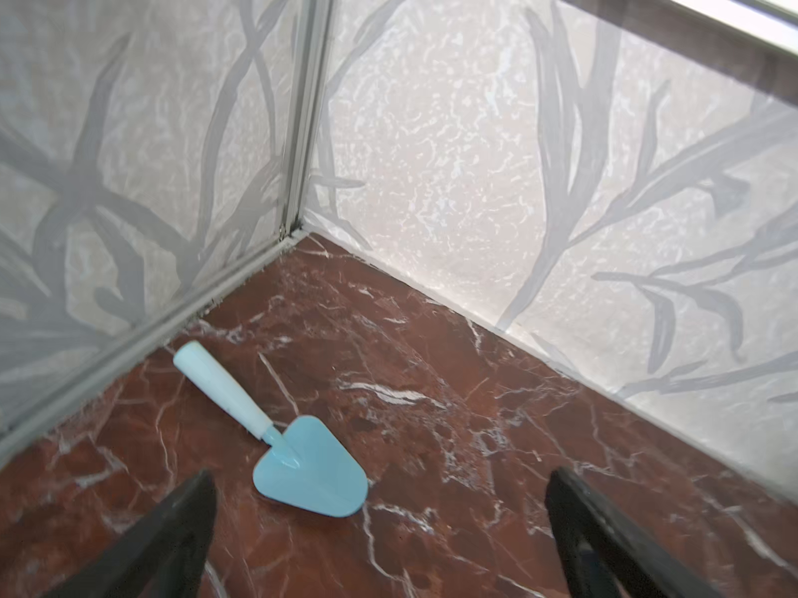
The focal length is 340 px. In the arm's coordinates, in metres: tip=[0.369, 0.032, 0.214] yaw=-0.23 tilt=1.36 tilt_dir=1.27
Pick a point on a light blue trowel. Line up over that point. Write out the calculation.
Light blue trowel: pixel (308, 476)
Where the gripper would land: below the picture
Error right in the picture: about 0.003 m
Error up in the picture: about 0.088 m
Picture right, in the arm's axes = (cos(yaw), sin(yaw)) = (cos(-0.23), sin(-0.23)) = (0.974, -0.228)
Picture up, in the arm's axes = (-sin(yaw), cos(yaw)) = (0.228, 0.974)
Move = error right * picture right + error up * picture up = 0.003 * (0.974, -0.228) + 0.088 * (0.228, 0.974) = (0.023, 0.085) m
New position = tip + move = (0.369, 0.032) + (0.023, 0.085) = (0.392, 0.117) m
Distance to move = sqrt(0.023^2 + 0.085^2) = 0.088 m
Lined up before the move (within 0.02 m)? 0.088 >= 0.02, so no
